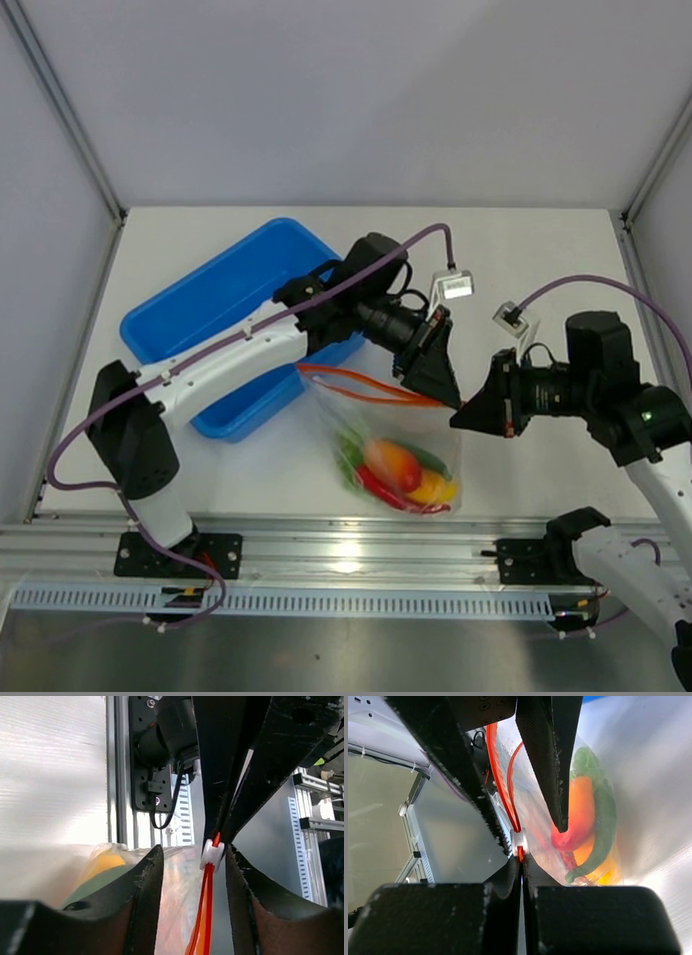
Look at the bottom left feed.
[INFO] depth reading for the white slider seen at 212,853: 15.7 centimetres
[INFO] depth reading for the spot at pixel 67,705: 41.5 centimetres
[INFO] depth reading for the spot at pixel 267,788: 12.1 centimetres
[INFO] depth reading for the spot at pixel 172,736: 36.6 centimetres
[INFO] depth reading for the spot at pixel 252,821: 61.6 centimetres
